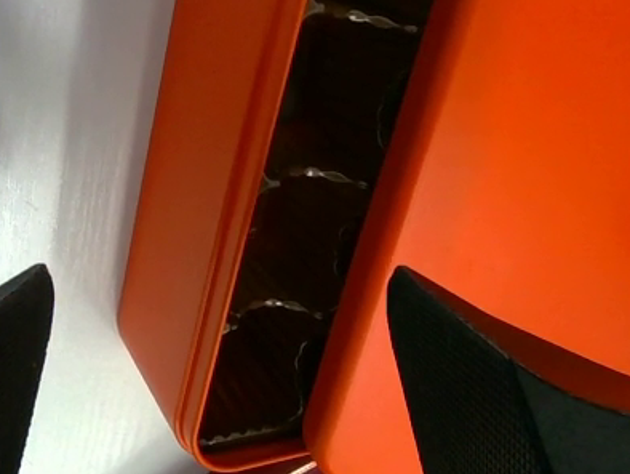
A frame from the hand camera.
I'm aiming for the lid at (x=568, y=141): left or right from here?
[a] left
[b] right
[b] right
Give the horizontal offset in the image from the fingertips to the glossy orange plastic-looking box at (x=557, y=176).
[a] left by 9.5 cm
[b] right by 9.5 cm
[b] right by 9.5 cm
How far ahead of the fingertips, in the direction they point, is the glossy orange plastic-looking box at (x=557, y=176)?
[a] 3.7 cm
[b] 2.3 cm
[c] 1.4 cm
[a] 3.7 cm
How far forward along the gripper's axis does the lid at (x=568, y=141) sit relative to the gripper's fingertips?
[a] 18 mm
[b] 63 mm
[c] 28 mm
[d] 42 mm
[d] 42 mm
